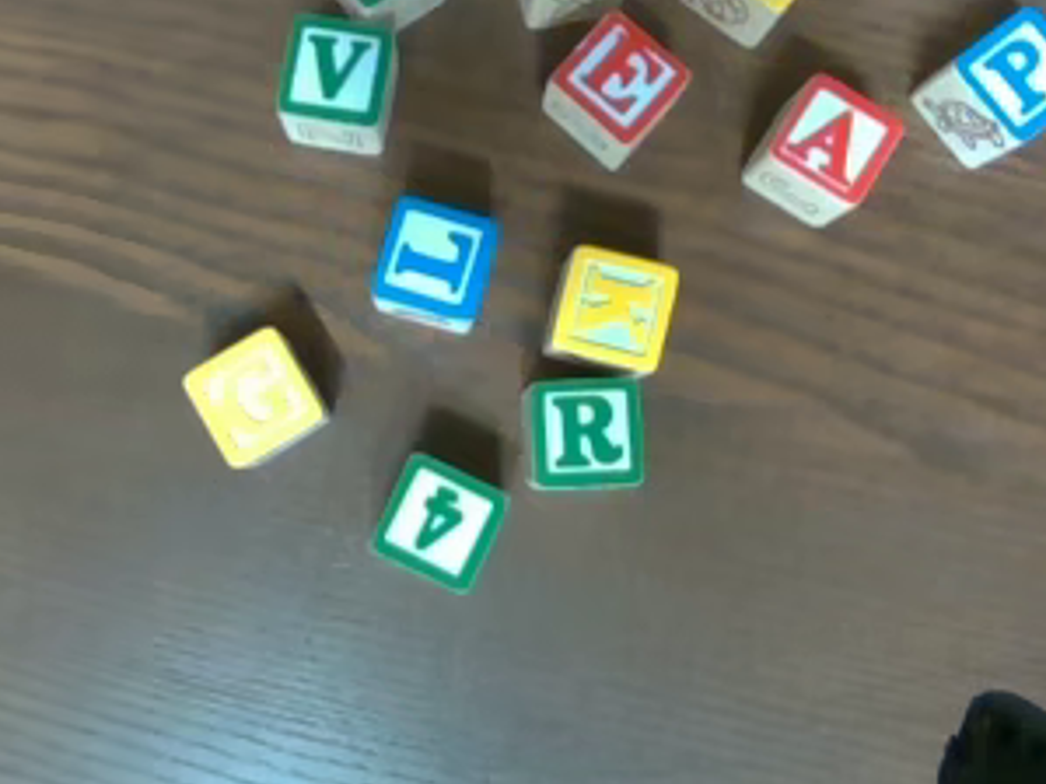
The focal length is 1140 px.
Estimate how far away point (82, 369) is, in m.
0.35
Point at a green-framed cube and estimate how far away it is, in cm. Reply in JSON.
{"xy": [344, 54], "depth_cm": 32.7}
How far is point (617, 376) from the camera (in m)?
0.34
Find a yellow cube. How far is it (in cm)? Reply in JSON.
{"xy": [257, 404], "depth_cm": 31.9}
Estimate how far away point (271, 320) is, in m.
0.35
